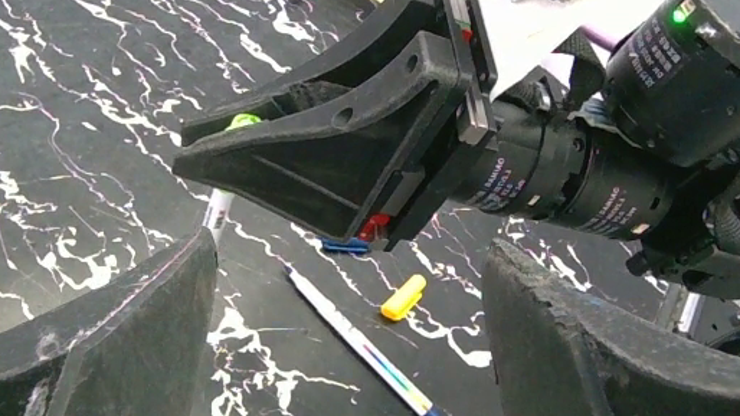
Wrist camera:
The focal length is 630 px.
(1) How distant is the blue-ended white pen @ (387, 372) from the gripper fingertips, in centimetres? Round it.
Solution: I'd put it at 26 cm.
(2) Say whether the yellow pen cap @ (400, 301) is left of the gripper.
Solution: No
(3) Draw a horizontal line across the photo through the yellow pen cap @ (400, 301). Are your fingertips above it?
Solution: Yes.
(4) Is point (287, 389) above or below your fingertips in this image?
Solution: In the image, point (287, 389) is below the fingertips.
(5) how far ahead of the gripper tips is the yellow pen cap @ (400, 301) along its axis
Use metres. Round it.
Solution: Around 0.13 m forward.
